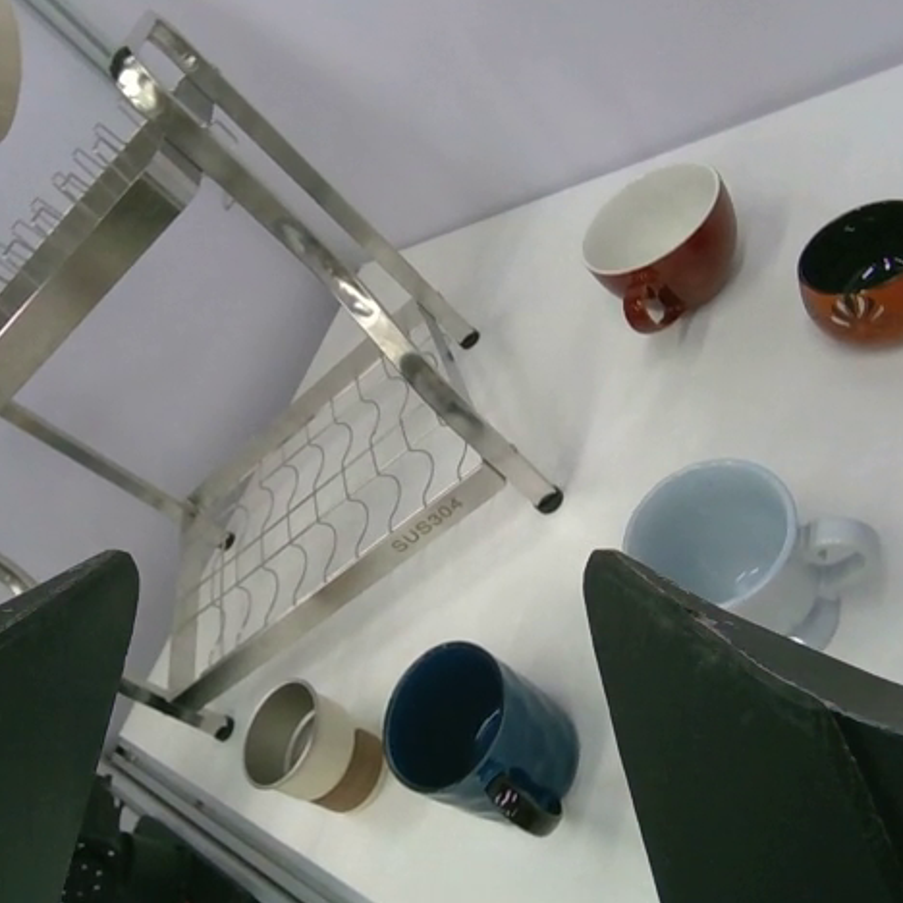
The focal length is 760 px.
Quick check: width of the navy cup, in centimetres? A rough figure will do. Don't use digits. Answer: eight centimetres
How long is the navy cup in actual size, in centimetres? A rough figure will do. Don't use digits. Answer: twelve centimetres
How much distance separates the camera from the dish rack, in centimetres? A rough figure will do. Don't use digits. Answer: seventy centimetres
